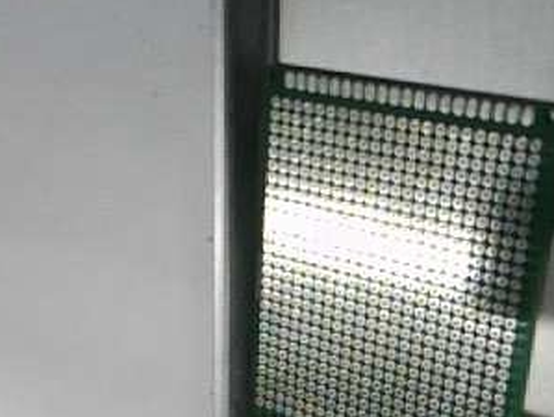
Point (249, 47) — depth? 180 mm.
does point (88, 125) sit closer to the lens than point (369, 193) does No.
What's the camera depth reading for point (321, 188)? 179 mm.
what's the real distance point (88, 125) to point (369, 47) 78 mm.
